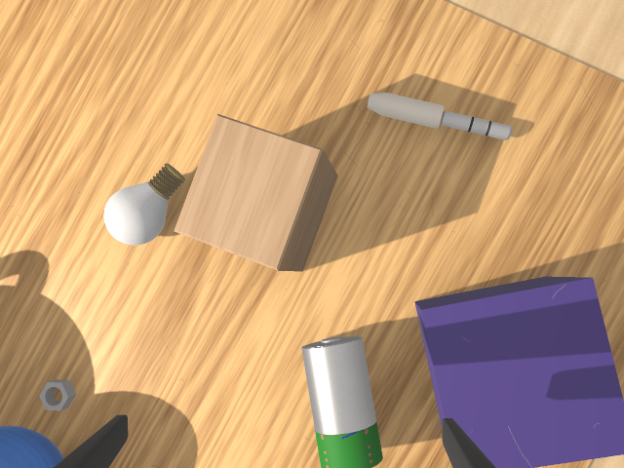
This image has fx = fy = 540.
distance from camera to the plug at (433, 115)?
About 23.3 centimetres.
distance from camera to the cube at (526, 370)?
About 17.6 centimetres.
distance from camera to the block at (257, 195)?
About 19.5 centimetres.
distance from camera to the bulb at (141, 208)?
About 23.5 centimetres.
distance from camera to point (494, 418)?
About 17.7 centimetres.
